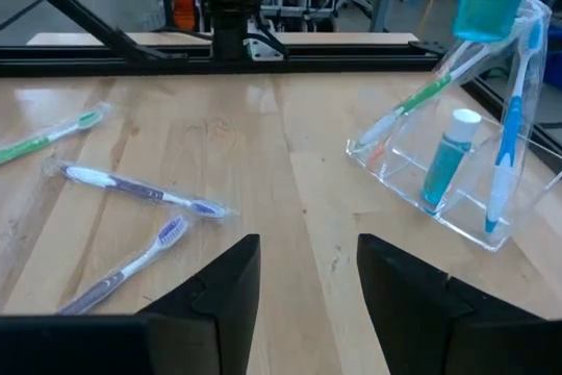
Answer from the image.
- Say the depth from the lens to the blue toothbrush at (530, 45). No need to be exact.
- approx. 26 cm
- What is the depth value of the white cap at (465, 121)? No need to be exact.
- approx. 27 cm
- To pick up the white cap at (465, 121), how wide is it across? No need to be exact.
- approx. 2 cm
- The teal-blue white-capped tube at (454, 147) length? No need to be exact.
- approx. 9 cm
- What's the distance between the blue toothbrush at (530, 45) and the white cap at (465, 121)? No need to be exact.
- approx. 8 cm
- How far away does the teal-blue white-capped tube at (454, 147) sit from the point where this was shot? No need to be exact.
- approx. 28 cm
